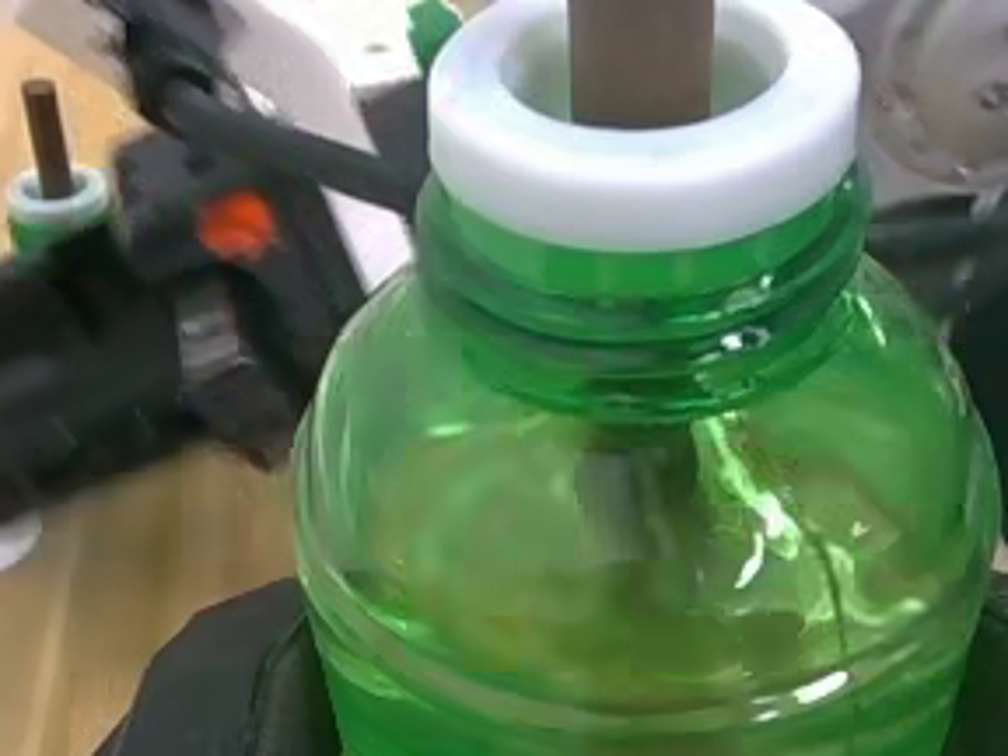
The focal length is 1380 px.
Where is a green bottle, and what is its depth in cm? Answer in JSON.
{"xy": [645, 484], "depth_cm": 7.1}
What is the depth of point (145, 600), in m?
0.27
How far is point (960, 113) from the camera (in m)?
0.23
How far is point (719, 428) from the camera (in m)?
0.07
